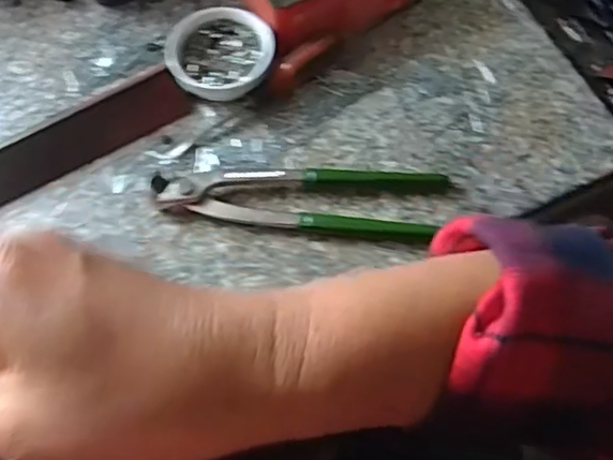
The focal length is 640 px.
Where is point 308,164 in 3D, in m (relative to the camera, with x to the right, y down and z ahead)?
(0.001, -0.046, 0.455)

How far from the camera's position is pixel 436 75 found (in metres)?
0.479

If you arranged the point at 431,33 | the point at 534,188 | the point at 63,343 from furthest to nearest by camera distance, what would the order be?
the point at 431,33 > the point at 534,188 > the point at 63,343

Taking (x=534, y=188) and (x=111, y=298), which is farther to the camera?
(x=534, y=188)

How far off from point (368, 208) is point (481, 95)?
0.124 meters

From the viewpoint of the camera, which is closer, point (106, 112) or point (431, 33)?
point (106, 112)

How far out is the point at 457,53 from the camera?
1.611ft

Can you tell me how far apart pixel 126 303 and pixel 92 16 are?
417 mm

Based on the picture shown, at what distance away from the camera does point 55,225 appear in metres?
0.438

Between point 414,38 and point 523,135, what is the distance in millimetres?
116

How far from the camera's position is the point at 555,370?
0.198m

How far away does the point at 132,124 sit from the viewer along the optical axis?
46.5 centimetres

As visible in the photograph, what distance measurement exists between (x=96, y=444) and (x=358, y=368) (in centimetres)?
7.3

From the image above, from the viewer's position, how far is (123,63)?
49.5 cm

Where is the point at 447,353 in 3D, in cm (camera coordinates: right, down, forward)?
(4.2, 3.7, 19.2)

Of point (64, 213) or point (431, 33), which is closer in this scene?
point (64, 213)

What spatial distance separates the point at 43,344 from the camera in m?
0.163

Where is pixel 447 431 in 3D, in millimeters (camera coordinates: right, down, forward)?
(111, 158, 506)

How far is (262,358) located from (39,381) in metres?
0.058

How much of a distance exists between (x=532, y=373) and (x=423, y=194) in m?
0.252

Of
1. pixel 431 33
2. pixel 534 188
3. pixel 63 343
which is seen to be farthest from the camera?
pixel 431 33

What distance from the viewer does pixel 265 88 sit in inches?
18.29

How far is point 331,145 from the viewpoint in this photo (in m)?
0.459
